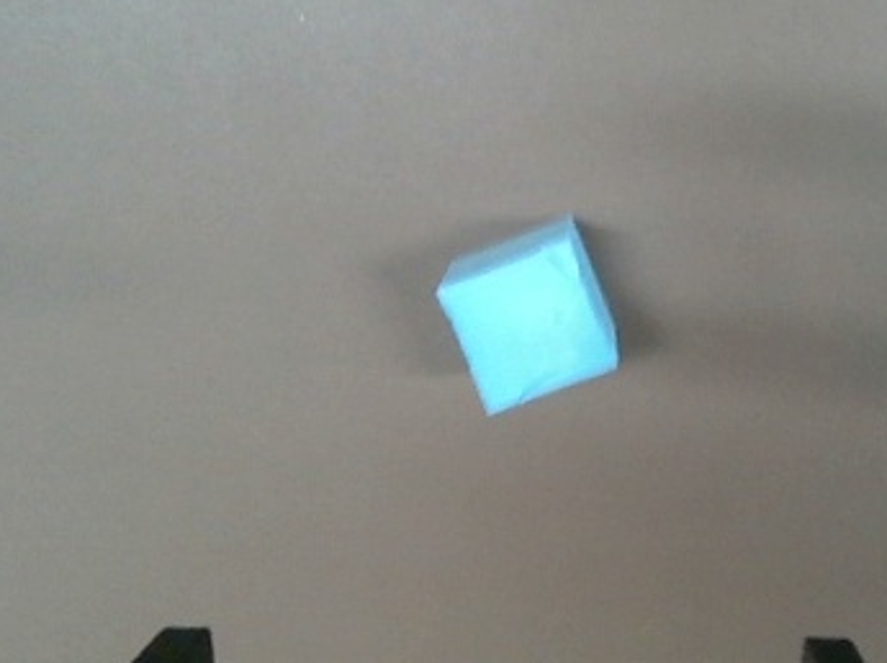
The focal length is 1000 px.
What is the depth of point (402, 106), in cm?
45.2
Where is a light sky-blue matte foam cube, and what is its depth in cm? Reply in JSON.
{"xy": [525, 307], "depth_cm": 42.1}
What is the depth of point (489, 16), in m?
0.44
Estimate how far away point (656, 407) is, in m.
0.48
